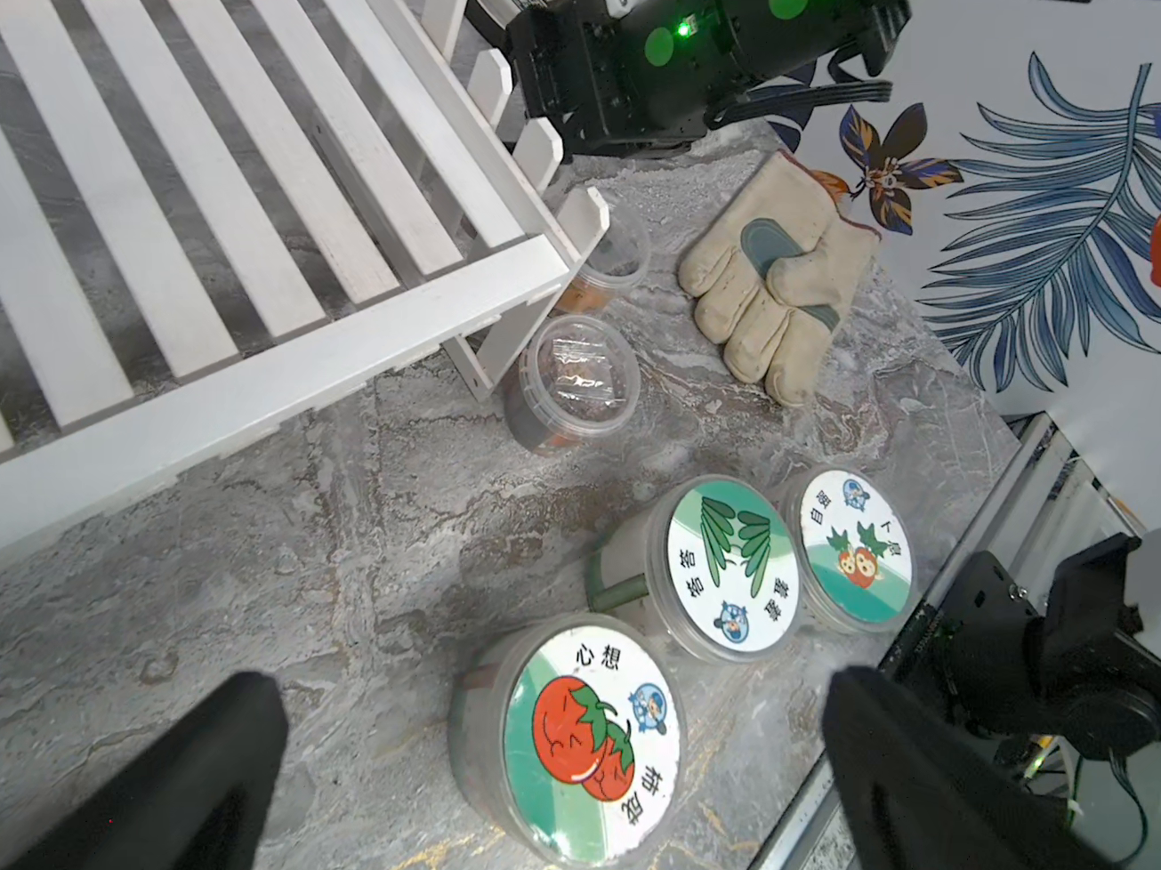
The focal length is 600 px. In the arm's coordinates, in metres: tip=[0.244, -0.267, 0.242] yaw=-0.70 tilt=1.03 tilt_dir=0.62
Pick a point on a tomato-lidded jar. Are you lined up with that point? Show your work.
Tomato-lidded jar: pixel (575, 736)
Going straight down, the gripper lands at: (371, 720)
Gap right in the image ≈ 0.067 m
Gap up in the image ≈ -0.006 m
Image right, in the arm's axes = (cos(yaw), sin(yaw)) = (cos(-0.70), sin(-0.70)) = (0.765, -0.644)
Image up, in the arm's axes = (-sin(yaw), cos(yaw)) = (0.644, 0.765)
Move = gap right · image right + gap up · image up = 0.067 · (0.765, -0.644) + (-0.006) · (0.644, 0.765) = (0.047, -0.048) m
New position = tip + move = (0.244, -0.267) + (0.047, -0.048) = (0.291, -0.315) m
Length of the move = √(0.047² + (-0.048)²) = 0.067 m
Lined up (within 0.02 m)? 0.067 ≥ 0.02, so no
